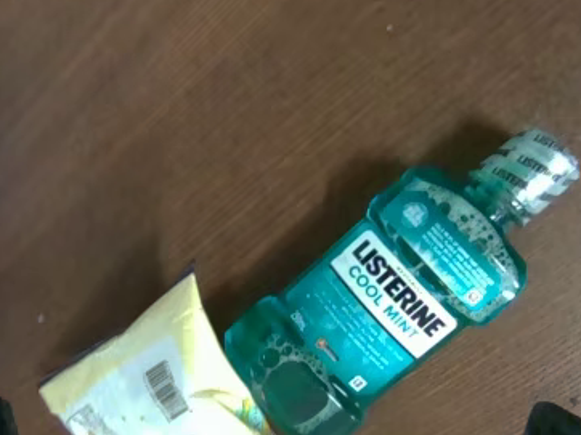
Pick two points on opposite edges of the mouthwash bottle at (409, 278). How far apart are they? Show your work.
Physical size ≈ 17.5 cm
Opposite edges: (261, 406), (562, 148)
Size in pixels = √((562 − 261)² + (406 − 148)²) = 396 px
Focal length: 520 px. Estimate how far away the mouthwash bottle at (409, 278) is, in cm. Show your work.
Depth = focal length × physical size ÷ size in pixels = 520 × 17.5 ÷ 396 = 23.0 cm
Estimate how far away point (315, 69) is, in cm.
27.2
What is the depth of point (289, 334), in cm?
24.6
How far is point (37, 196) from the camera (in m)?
0.321
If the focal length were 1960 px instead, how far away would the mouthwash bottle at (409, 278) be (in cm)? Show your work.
Depth = focal length × physical size ÷ size in pixels = 1960 × 17.5 ÷ 396 = 86.6 cm
